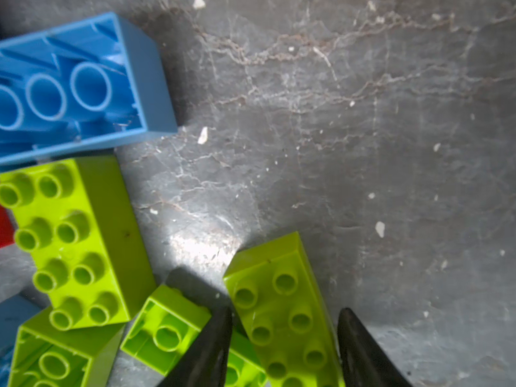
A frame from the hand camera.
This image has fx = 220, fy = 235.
Lateral avoidance of the lime green brick @ x=67, y=198: which direction should the gripper move?
Right.
Judging by the image, which way, down or up, should the lime green brick @ x=67, y=198 go to reach the blue brick @ x=78, y=87?
Up.
Horizontally speaking, does the blue brick @ x=78, y=87 need to move left or right to be in the middle of the image?
Right.
